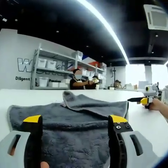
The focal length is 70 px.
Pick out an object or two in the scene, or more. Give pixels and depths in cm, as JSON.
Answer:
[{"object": "grey towel", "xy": [73, 121], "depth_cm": 19.6}]

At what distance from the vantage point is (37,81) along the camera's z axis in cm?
222.8

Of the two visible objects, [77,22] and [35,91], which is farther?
[77,22]

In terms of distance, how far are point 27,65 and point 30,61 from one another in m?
0.187

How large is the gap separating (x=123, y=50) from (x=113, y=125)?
3.919 meters

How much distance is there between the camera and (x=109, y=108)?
317 mm

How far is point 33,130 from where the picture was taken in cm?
5.6

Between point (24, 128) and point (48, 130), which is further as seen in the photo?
point (48, 130)

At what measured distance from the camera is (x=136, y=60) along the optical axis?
4.340 metres

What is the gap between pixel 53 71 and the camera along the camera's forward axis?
245.0 cm

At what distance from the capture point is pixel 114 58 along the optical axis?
4.909 meters

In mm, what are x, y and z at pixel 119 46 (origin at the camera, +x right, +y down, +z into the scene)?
(1604, -1630, 2684)

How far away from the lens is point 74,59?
9.134 ft

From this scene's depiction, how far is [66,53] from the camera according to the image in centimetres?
324.3

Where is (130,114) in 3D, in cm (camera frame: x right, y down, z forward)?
(21.9, 13.7, 27.4)

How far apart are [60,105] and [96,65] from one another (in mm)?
3770

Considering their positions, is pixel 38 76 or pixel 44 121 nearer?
pixel 44 121

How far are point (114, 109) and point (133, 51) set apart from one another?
4.607m
